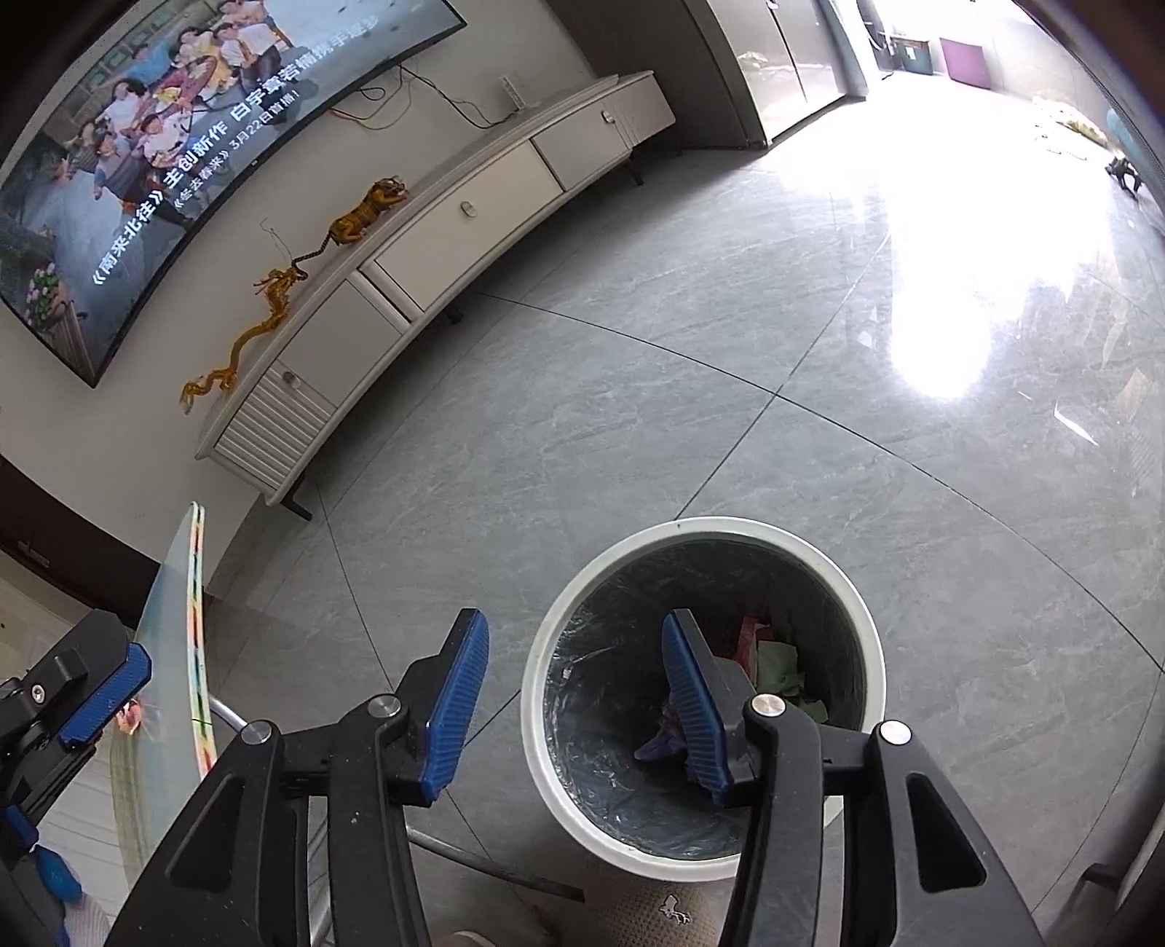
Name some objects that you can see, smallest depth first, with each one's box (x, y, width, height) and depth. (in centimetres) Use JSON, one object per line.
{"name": "white trash can", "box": [521, 517, 364, 365], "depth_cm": 35.4}
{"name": "green crumpled wrapper", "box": [757, 640, 72, 83], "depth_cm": 37.4}
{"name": "red crumpled wrapper", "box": [733, 616, 40, 70], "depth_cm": 40.8}
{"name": "golden tiger figurine", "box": [328, 177, 80, 68], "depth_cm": 93.1}
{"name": "golden dragon figurine", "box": [180, 177, 228, 237], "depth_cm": 93.2}
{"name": "white TV cabinet", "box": [196, 72, 479, 436], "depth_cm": 96.4}
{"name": "gray cabinet", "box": [280, 281, 122, 125], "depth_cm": 97.9}
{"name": "gray cabinet", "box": [532, 99, 97, 91], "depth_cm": 101.9}

